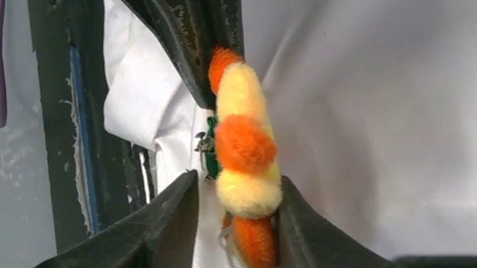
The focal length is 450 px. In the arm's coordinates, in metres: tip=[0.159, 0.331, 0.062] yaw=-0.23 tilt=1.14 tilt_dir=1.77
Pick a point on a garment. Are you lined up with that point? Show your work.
Garment: at (461, 7)
Going straight down, the gripper lands at: (311, 181)
Gap right in the image ≈ 0.060 m
Gap up in the image ≈ 0.059 m
Image right, in the arm's axes = (cos(yaw), sin(yaw)) = (cos(-0.23), sin(-0.23)) = (0.974, -0.228)
Image up, in the arm's axes = (-sin(yaw), cos(yaw)) = (0.228, 0.974)
Move = gap right · image right + gap up · image up = 0.060 · (0.974, -0.228) + 0.059 · (0.228, 0.974) = (0.072, 0.044) m
Target = tip + move = (0.159, 0.331) + (0.072, 0.044) = (0.231, 0.375) m
Length of the move = √(0.072² + 0.044²) = 0.084 m
Lined up (within 0.02 m)? 0.084 ≥ 0.02, so no
